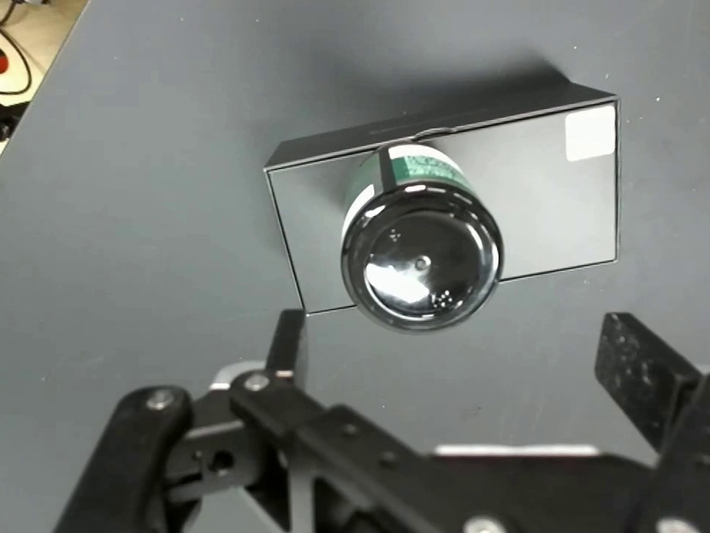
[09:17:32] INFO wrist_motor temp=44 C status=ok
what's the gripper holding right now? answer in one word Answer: nothing
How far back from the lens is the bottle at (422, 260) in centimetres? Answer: about 20.8 centimetres
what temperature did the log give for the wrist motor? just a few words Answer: 44 c
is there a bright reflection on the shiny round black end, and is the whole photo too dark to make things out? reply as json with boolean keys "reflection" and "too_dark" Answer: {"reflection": true, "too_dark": false}
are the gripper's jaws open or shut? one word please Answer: open
